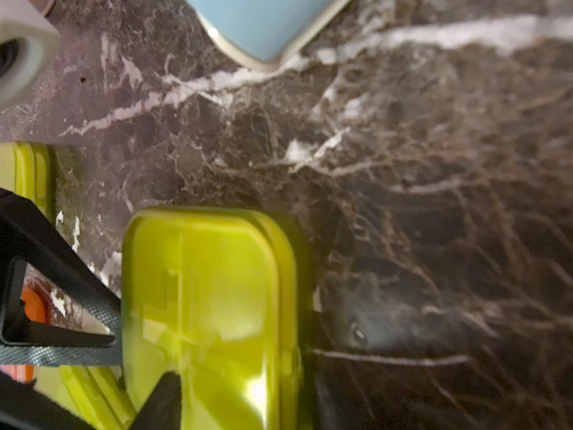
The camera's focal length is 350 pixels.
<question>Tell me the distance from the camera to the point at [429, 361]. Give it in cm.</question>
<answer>8.7 cm.</answer>
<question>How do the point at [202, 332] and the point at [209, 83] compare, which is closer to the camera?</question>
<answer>The point at [202, 332].</answer>
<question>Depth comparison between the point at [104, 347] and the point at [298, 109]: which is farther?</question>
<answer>The point at [104, 347].</answer>
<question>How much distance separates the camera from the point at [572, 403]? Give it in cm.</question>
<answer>7.4 cm.</answer>
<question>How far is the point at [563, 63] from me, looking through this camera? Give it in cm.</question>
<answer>6.9 cm.</answer>
